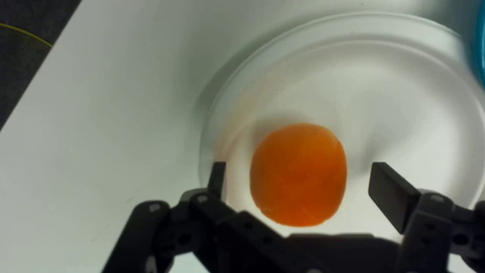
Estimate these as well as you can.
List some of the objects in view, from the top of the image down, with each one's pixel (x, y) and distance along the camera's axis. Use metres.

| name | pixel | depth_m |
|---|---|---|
| white plate | [401, 91] | 0.154 |
| orange fruit | [298, 173] | 0.135 |

